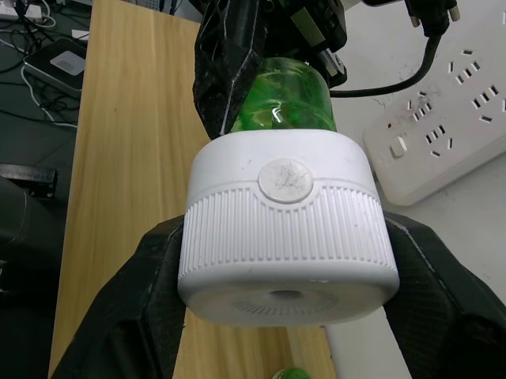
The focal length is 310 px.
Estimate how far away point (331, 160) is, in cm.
7.5
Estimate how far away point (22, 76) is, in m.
1.107
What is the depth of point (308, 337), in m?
0.365
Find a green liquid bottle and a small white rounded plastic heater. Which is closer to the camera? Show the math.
Green liquid bottle: pixel (288, 98), depth ≈ 10.0 cm
Small white rounded plastic heater: pixel (287, 246), depth ≈ 6.3 cm
Depths: 6.3 < 10.0
Closer: small white rounded plastic heater
